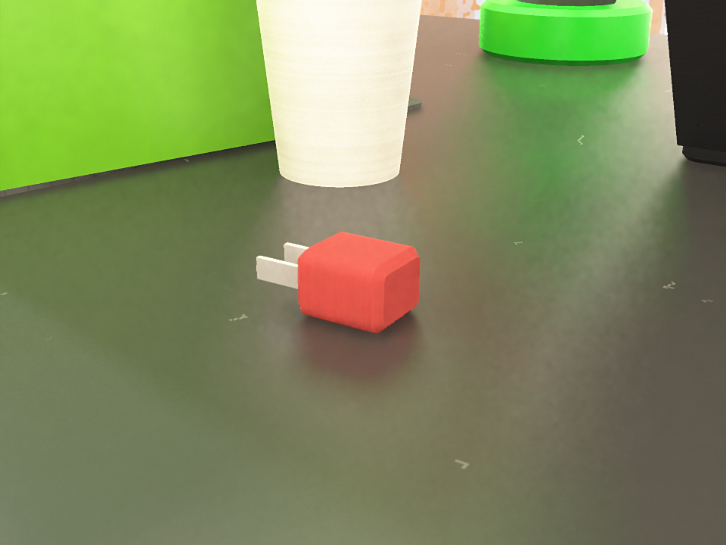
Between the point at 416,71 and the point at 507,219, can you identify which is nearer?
the point at 507,219

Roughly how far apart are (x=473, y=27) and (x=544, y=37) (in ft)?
0.607

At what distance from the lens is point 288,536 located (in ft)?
0.571

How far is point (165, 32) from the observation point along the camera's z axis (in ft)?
1.270

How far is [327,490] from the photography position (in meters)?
0.187

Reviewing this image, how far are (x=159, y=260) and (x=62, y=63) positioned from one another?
108mm

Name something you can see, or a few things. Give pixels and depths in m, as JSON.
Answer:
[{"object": "plug", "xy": [349, 279], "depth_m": 0.248}]

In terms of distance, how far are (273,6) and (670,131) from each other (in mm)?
211

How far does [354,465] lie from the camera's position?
0.195 m

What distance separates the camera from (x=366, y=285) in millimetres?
246

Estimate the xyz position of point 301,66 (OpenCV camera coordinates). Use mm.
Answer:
(-22, -75, 357)

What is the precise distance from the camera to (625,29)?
63.2cm

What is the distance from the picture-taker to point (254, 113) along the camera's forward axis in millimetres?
425

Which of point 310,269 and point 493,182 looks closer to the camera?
point 310,269

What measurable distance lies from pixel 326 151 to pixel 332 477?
19.8 centimetres

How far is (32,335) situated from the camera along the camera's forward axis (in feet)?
0.822

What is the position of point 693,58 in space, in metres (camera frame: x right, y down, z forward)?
(0.125, -0.081, 0.374)

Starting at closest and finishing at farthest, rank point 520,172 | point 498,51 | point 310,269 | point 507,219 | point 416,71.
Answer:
point 310,269 < point 507,219 < point 520,172 < point 416,71 < point 498,51
